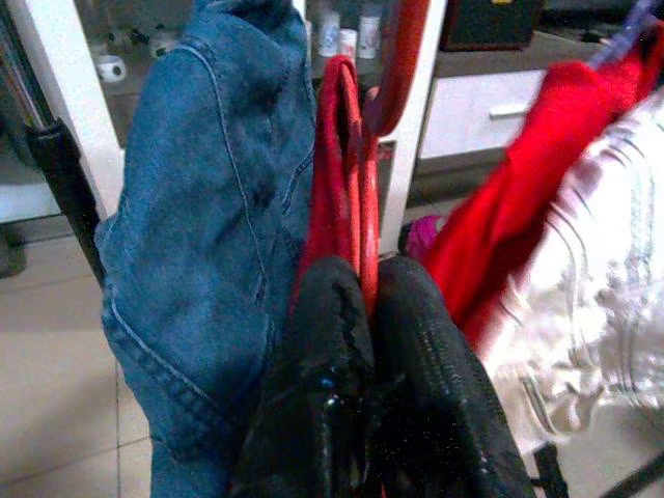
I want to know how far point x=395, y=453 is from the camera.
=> 6.1 cm.
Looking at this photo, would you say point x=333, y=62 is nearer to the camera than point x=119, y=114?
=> Yep
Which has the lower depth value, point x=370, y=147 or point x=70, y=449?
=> point x=370, y=147
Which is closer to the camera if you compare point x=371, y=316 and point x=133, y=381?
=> Point x=371, y=316, it seems.
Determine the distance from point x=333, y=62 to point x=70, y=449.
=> approx 96.4 cm
